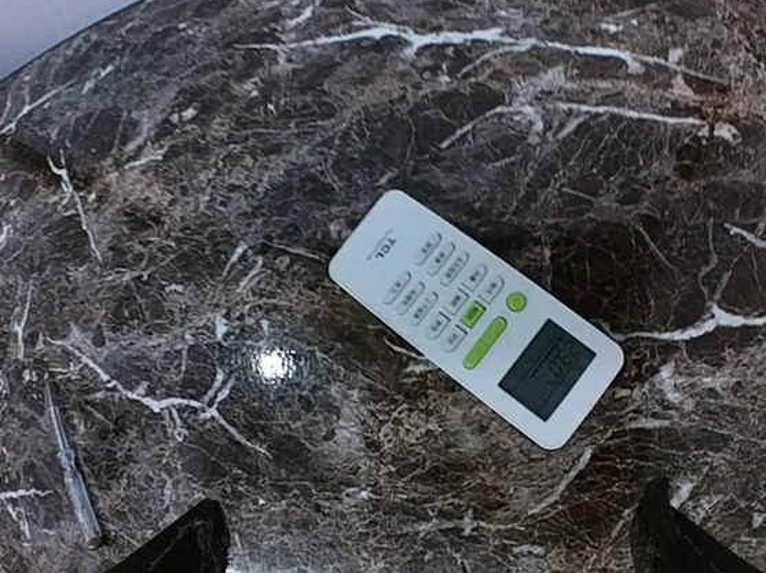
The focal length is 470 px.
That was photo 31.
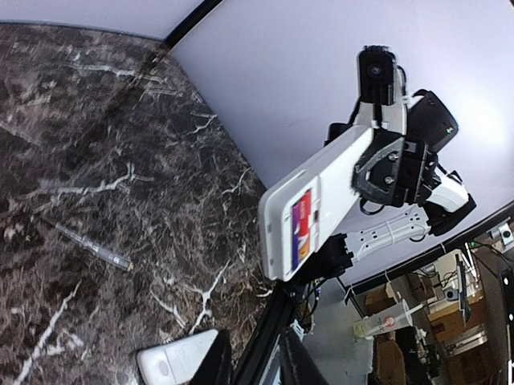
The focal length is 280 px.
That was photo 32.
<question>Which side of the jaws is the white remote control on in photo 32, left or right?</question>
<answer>left</answer>
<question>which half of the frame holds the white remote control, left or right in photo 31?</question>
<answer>right</answer>
